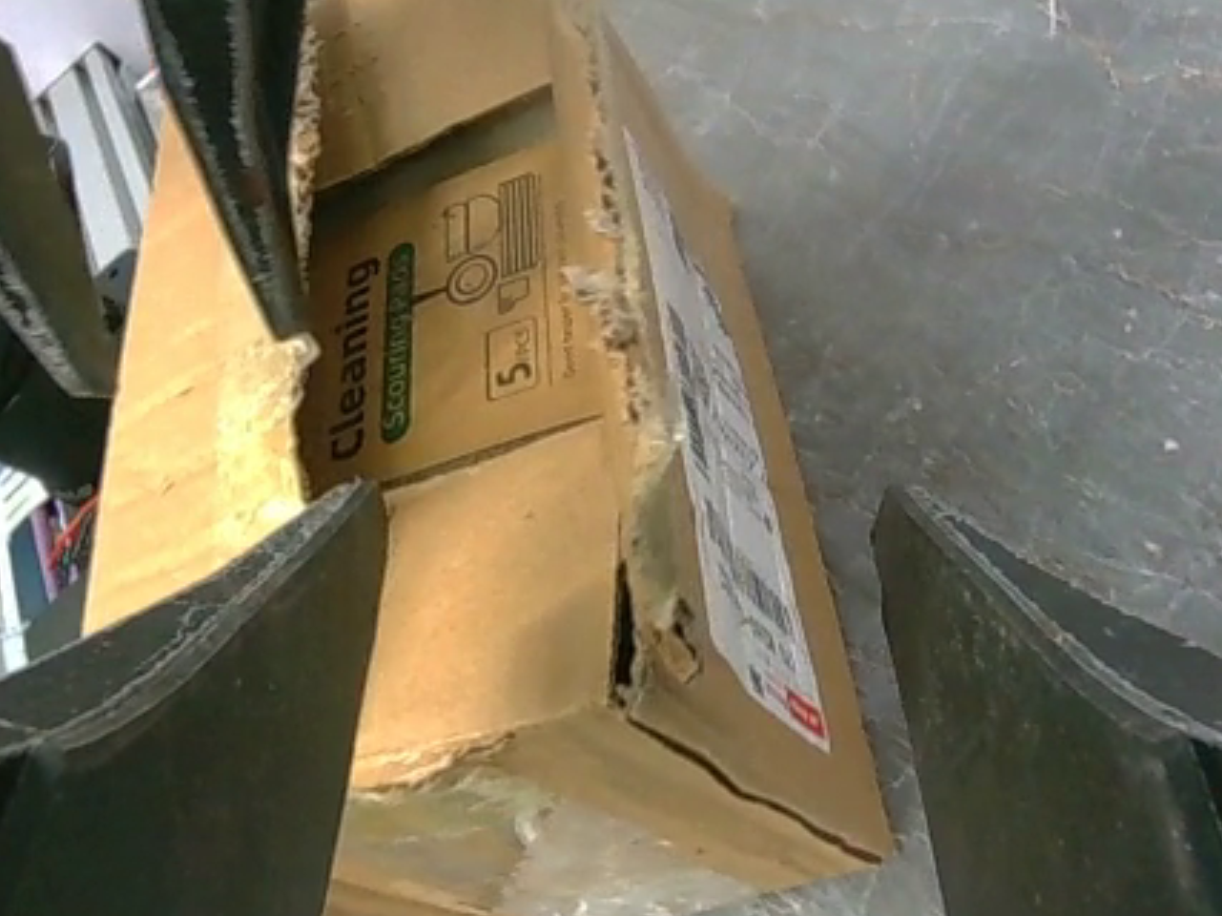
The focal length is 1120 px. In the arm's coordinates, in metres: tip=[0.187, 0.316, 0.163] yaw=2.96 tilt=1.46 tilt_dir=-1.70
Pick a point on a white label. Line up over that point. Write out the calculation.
White label: pixel (756, 631)
Going straight down, the gripper lands at: (927, 756)
Error right in the image ≈ -0.009 m
Error up in the image ≈ 0.006 m
Image right, in the arm's axes = (cos(yaw), sin(yaw)) = (cos(2.96), sin(2.96)) = (-0.984, 0.181)
Image up, in the arm's axes = (-sin(yaw), cos(yaw)) = (-0.181, -0.984)
Move = error right × image right + error up × image up = -0.009 × (-0.984, 0.181) + 0.006 × (-0.181, -0.984) = (0.008, -0.008) m
Goal = tip + move = (0.187, 0.316) + (0.008, -0.008) = (0.195, 0.308) m
Length of the move = √(0.008² + (-0.008)²) = 0.011 m
Lined up before moving (within 0.02 m)? 0.011 < 0.02, so yes
